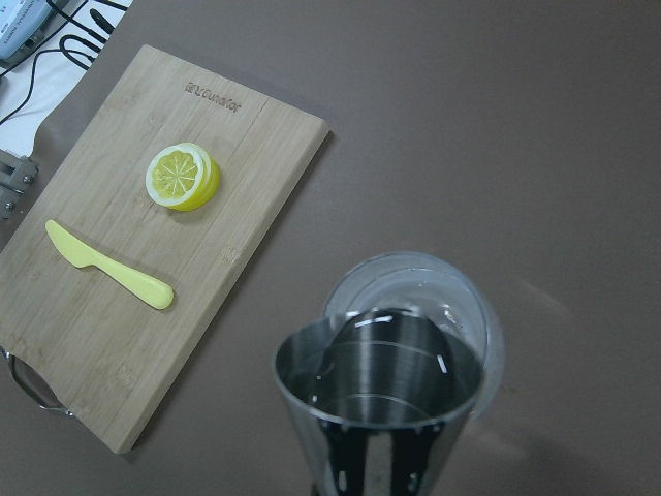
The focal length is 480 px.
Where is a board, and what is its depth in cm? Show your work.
Pixel: (123, 309)
Edges: (46, 381), (235, 82)
Apparent span = sqrt((235 - 46)^2 + (381 - 82)^2) = 354 px
Physical span ≈ 32.2 cm
Depth = focal length * physical span / apparent span = 480 * 32.2 / 354 = 43.7 cm
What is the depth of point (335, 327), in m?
0.184
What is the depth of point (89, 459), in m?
0.410
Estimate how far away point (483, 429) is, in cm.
33.3
